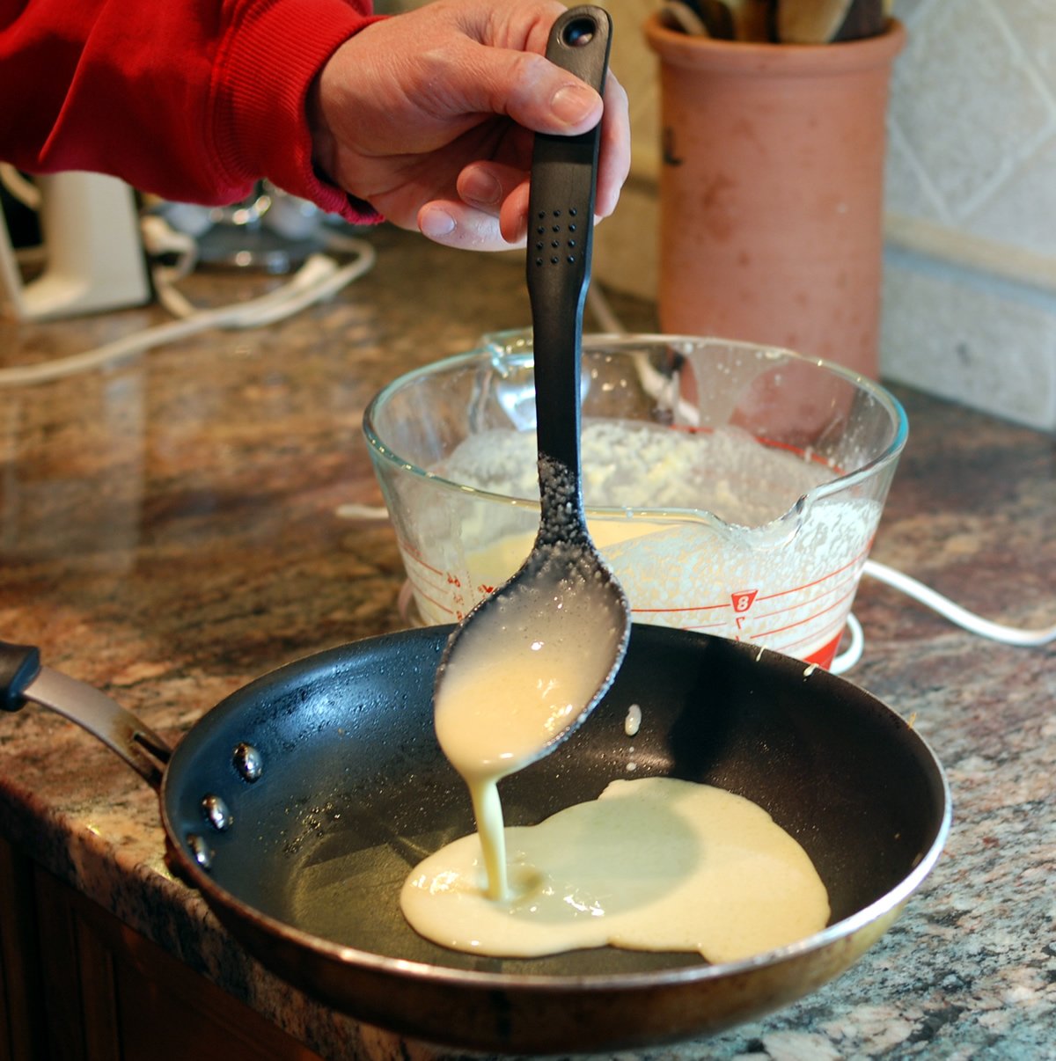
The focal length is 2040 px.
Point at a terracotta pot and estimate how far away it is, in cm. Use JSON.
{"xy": [773, 191], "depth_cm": 111.3}
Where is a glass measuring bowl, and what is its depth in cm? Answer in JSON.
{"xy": [657, 479], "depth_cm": 92.1}
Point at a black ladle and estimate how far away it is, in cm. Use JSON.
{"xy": [557, 325], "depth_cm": 72.7}
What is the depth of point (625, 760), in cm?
79.3
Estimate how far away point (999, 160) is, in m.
1.16
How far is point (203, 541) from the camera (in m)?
1.05
